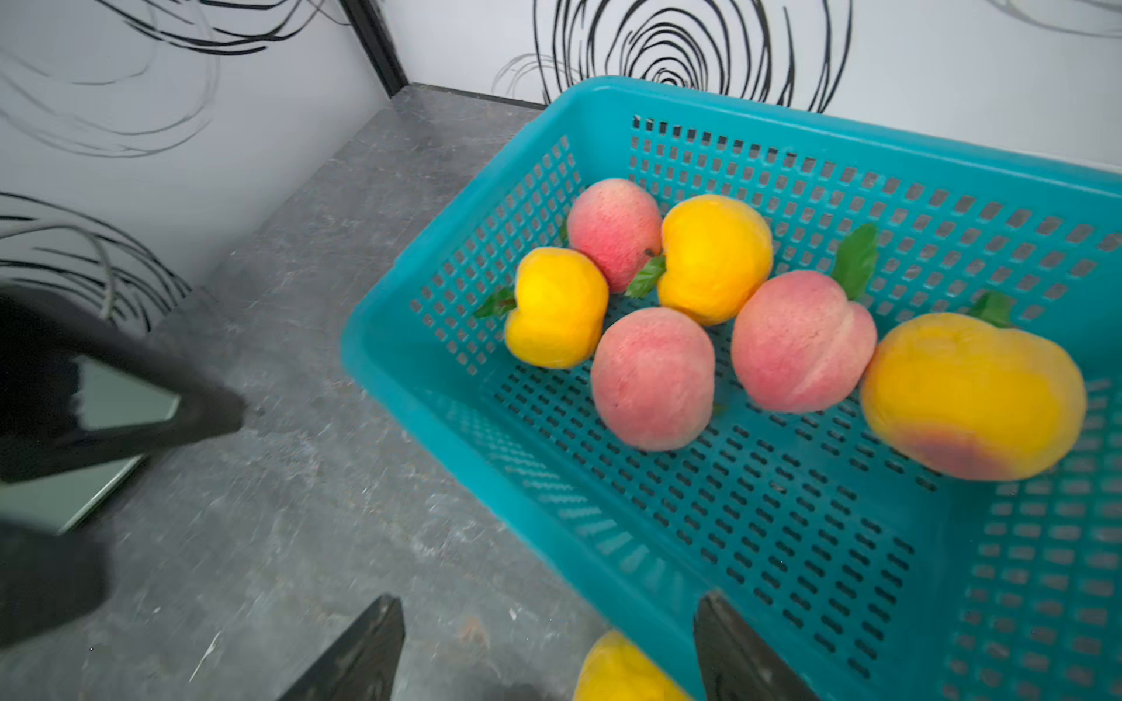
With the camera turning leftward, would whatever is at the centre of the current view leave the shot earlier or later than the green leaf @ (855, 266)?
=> later
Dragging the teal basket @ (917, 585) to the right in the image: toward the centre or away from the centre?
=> away from the centre
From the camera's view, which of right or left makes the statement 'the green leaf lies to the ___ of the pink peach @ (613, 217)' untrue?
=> left
